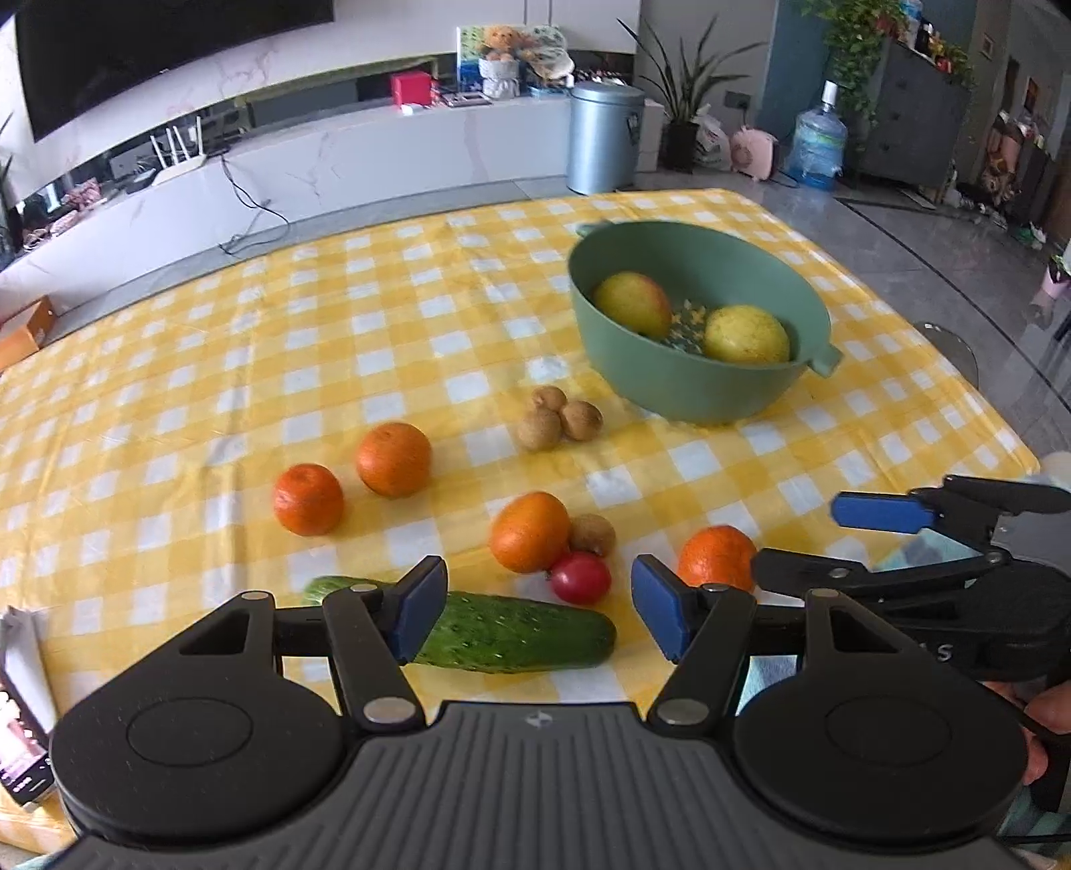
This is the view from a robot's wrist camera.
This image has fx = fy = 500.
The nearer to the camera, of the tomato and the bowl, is the tomato.
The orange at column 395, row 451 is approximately 45 mm in width.
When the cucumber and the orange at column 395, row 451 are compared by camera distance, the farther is the orange.
